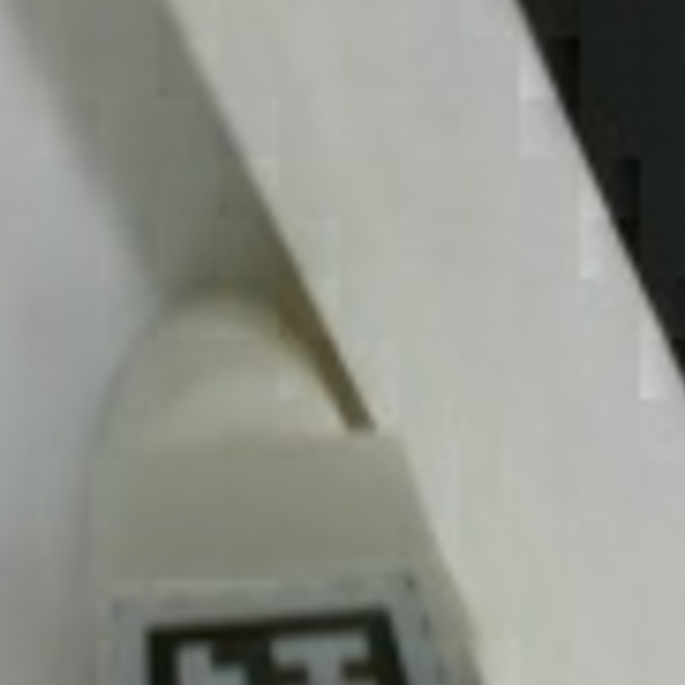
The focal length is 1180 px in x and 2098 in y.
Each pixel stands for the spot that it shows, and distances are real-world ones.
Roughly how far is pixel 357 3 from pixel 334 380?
2.5 cm

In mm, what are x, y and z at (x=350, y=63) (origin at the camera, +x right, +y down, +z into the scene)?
(1, -16, 122)

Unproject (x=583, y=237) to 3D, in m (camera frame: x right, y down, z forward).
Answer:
(0.025, -0.006, 0.129)

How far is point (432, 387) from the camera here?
0.128 meters

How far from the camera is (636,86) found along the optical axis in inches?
6.24

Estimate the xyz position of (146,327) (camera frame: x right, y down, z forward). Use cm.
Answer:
(-2.4, -0.1, 14.7)

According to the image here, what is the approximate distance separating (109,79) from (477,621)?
5.7 cm

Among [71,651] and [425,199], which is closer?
[425,199]

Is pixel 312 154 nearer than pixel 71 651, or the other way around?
pixel 312 154

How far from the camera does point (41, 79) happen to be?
0.464 ft

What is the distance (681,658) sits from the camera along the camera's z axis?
0.450 ft

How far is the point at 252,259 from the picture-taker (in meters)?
0.149

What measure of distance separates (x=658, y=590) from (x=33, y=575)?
7.5cm

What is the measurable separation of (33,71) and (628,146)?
76mm

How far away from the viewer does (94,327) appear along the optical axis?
0.146 m

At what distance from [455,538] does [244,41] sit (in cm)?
3.8

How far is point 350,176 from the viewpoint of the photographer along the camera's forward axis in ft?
0.406

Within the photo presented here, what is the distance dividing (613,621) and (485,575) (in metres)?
0.015

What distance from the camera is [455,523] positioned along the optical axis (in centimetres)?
13.0

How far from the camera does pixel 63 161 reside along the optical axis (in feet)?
0.470
